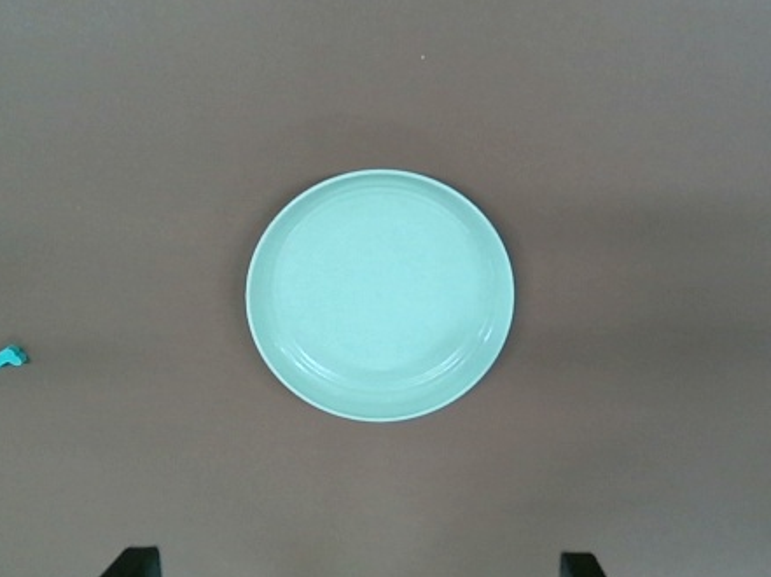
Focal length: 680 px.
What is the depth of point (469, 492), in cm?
60.1
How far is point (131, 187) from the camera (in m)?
0.487
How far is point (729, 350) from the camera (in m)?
0.558
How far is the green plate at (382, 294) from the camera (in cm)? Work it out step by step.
True size ≈ 19.9 cm
Edges: (245, 296), (514, 296)
Size in the image = 514 − 245 = 269 px
Distance = focal length × true size / size in the image = 680 × 19.9 / 269 = 50.3 cm
